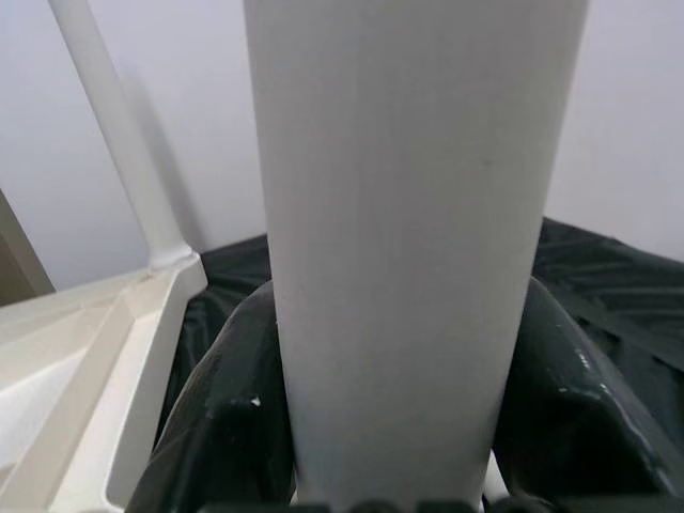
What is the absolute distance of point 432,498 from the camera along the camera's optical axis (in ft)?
0.214

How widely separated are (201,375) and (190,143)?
0.501 metres

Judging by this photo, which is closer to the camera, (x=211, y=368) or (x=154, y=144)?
(x=211, y=368)

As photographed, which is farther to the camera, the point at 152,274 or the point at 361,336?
the point at 152,274

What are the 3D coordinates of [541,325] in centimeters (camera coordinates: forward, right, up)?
(6.2, 2.9, -1.1)

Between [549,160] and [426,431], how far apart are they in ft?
0.129

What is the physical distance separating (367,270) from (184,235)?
1.701ft

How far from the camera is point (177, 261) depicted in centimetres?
47.0

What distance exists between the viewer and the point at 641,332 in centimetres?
27.3

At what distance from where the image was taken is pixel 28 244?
1.610ft

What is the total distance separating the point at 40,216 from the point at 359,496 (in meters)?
0.551

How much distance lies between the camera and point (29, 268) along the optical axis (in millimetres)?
498

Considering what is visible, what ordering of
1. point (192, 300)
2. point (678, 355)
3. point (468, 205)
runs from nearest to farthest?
point (468, 205), point (678, 355), point (192, 300)

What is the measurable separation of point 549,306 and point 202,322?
1.148 feet

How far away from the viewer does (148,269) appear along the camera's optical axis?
44.1cm

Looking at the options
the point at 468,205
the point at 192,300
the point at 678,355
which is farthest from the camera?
the point at 192,300

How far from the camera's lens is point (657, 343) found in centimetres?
26.1

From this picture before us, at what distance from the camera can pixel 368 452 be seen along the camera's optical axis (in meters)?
0.060

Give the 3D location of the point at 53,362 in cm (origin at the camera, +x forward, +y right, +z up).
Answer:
(34.1, -22.9, -8.9)

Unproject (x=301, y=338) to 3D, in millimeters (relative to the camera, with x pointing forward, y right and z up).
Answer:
(57, -5, -12)

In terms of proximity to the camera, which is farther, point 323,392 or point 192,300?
point 192,300

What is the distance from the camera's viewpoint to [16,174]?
473mm
